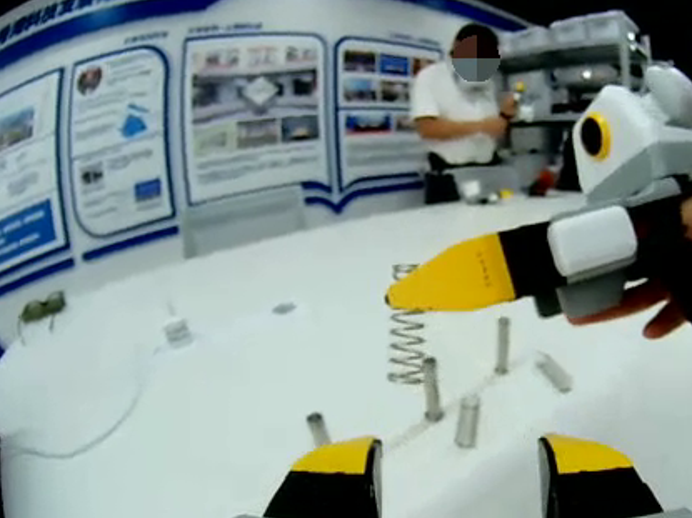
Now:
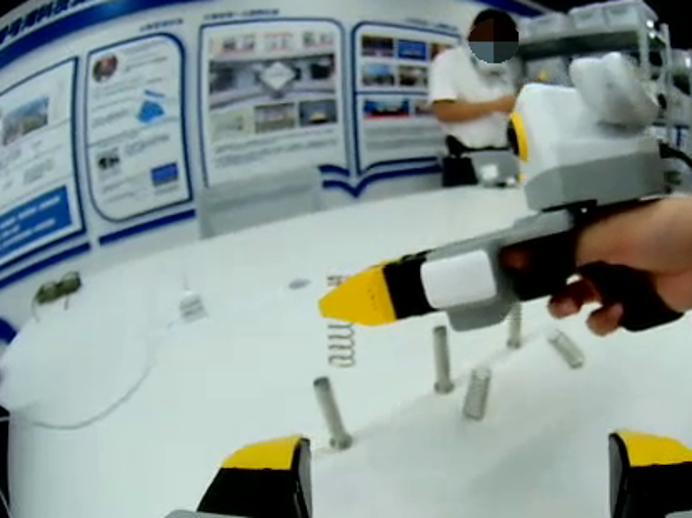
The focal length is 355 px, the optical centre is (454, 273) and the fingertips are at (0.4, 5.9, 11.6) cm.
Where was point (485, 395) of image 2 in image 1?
[475, 423]
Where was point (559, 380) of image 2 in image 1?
[548, 405]
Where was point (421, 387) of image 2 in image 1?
[410, 418]
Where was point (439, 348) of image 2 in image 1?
[429, 378]
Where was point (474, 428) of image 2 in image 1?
[465, 457]
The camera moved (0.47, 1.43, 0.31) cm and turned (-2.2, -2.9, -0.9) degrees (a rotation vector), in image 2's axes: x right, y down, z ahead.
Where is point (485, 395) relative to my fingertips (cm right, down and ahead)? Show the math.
Match in image 1: (475, 423)
Lens distortion: too large to triangulate
Depth by eye ~ 26.8 cm
Right of the camera ~ 2.5 cm
Down from the camera ~ 9.7 cm
Offset = (right, down, depth) - fingertips = (2.5, 9.7, 26.8) - (0.4, 5.9, 11.6) = (2.1, 3.8, 15.2) cm
Is that point where the fingertips would close? no
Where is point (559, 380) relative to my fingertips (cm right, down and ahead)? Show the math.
Match in image 1: (548, 405)
Lens distortion: too large to triangulate
Depth by eye ~ 28.5 cm
Right of the camera ~ 9.0 cm
Down from the camera ~ 9.2 cm
Offset = (right, down, depth) - fingertips = (9.0, 9.2, 28.5) - (0.4, 5.9, 11.6) = (8.6, 3.3, 16.9) cm
Is that point where the fingertips would close? no
